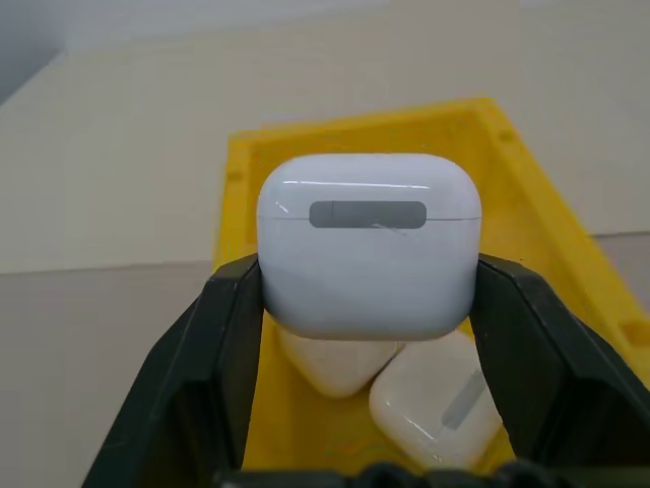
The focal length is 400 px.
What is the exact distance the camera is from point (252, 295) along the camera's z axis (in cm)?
8.6

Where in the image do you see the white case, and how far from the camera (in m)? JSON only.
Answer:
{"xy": [369, 244], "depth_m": 0.085}

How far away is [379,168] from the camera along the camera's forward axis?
8.7 centimetres

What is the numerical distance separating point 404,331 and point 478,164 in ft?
0.345

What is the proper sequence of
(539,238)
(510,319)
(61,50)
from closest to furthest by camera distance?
(510,319)
(539,238)
(61,50)

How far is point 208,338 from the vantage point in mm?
64

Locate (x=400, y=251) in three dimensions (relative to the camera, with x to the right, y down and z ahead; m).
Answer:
(0.016, 0.001, 0.084)

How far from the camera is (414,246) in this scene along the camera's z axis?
84 millimetres

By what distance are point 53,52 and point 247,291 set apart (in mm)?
626

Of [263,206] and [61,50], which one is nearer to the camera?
[263,206]

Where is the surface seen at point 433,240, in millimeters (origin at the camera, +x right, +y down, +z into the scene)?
(23, -1, 84)

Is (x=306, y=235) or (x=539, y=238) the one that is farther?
(x=539, y=238)

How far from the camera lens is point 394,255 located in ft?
0.277

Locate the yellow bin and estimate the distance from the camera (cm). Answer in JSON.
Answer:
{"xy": [527, 183], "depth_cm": 13.5}

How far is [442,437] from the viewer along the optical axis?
12.7 centimetres

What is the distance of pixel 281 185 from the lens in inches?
3.41

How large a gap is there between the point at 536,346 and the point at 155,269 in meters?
0.203

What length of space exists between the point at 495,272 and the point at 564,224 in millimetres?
48

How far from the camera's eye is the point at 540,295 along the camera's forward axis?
0.072 metres
